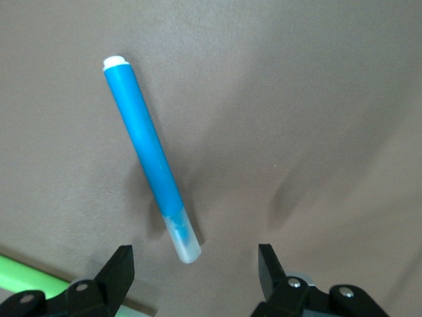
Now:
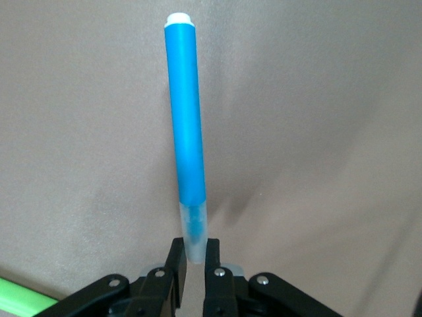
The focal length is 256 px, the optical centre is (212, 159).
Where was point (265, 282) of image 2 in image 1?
on the gripper
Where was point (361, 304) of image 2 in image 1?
[383, 288]
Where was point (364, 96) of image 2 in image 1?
[402, 51]
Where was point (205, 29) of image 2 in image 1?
out of view
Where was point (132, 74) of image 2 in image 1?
[126, 26]
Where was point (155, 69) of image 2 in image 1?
[153, 19]
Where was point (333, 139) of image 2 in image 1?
[361, 104]
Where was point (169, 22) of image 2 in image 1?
moved
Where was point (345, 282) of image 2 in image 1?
[366, 264]
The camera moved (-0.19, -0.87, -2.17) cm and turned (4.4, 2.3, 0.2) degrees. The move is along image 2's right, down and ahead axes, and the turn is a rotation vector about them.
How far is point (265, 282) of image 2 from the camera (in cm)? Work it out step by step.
Match in image 1: it moves with the camera, so can't triangulate
Depth by eye ≈ 10.6 cm
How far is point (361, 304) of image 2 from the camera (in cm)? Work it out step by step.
Match in image 1: (383, 288)
Lens distortion: small
Corrected for the turn = (383, 288) rotated by (-4.4, -2.3, -0.2) degrees = (376, 309)
Parallax in x = 376 - 361 = 15 px
Pixels from centre = 376 - 212 = 164 px
Depth = (focal length × move right - pixels from centre × move ahead) / parallax = (256 × (-0.19) - 164 × (-2.17)) / 15 = (-48.64 - (-355.88)) / 15 = 307.24 / 15 = 20.5 cm
